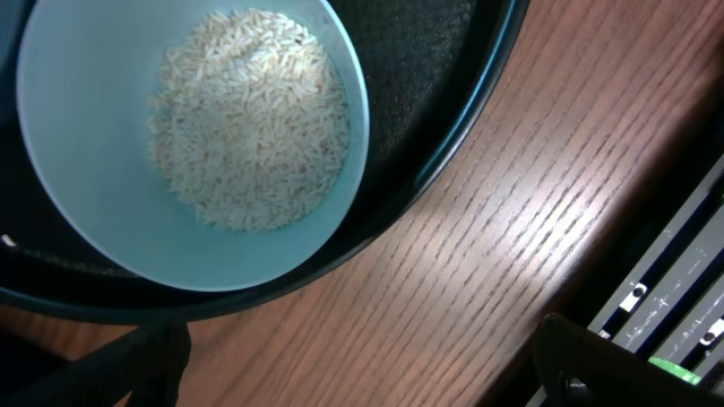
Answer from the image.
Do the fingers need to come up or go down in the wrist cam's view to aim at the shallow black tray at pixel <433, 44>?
The answer is up.
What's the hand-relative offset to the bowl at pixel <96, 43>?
9.9 cm to the left, 6.6 cm up and 7.6 cm forward, gripper frame.
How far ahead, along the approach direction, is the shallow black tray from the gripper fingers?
9.7 cm more.
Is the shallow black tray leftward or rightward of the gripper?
I'd say right.
